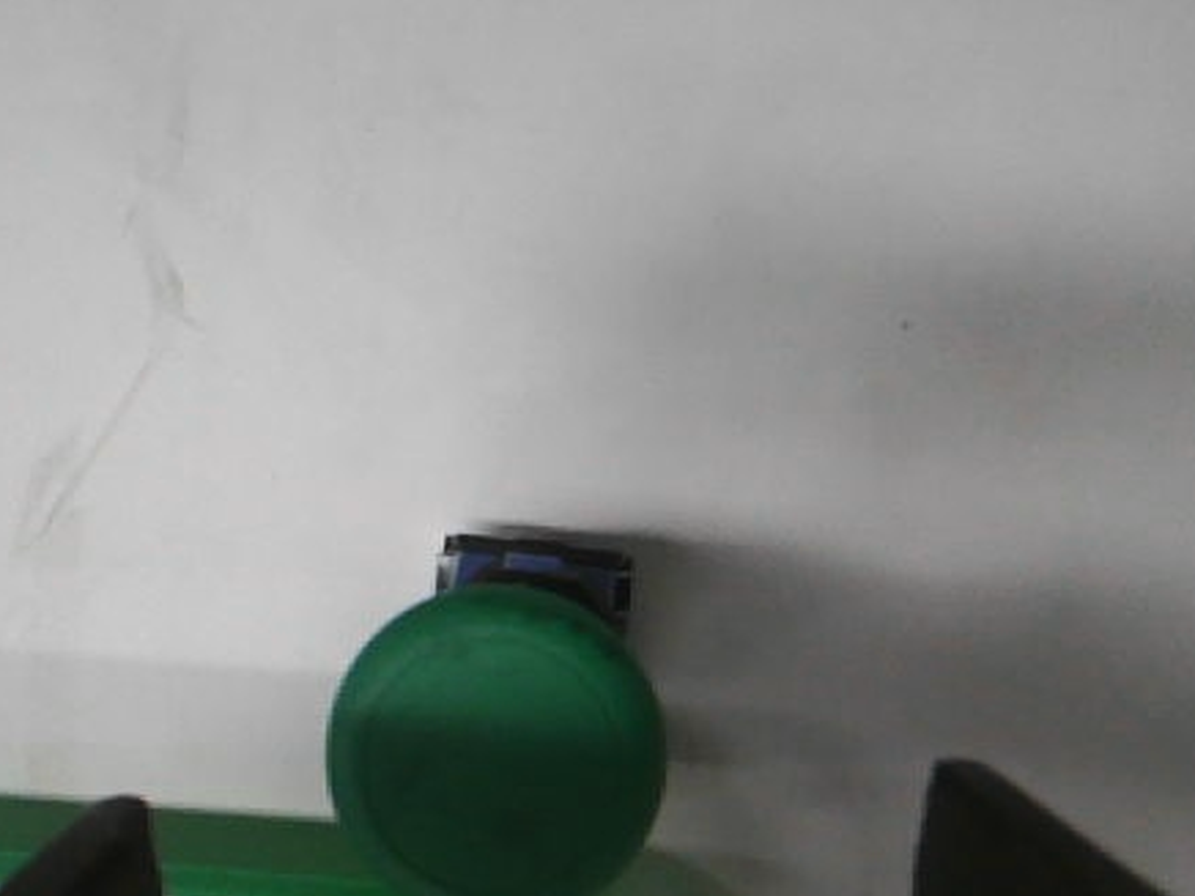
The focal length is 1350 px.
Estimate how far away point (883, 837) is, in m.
0.227
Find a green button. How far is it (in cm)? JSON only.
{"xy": [494, 730], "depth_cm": 15.0}
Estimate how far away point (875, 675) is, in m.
0.225
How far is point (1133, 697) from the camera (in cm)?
22.3
